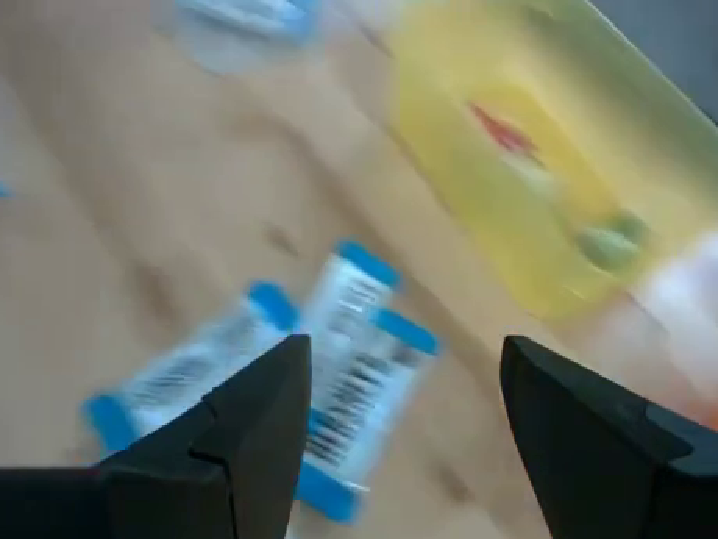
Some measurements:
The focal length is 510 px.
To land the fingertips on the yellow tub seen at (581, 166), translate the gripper 12.2 cm right, 0.9 cm up and 23.3 cm forward.
